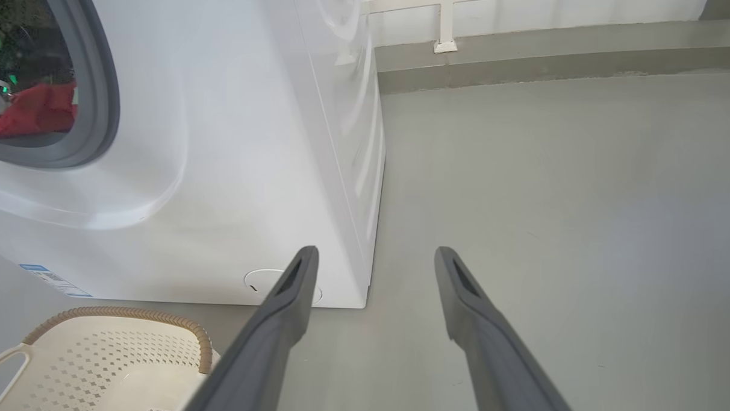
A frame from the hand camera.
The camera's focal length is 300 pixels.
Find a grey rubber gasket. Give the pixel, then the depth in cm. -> [104, 99], 23.1 cm
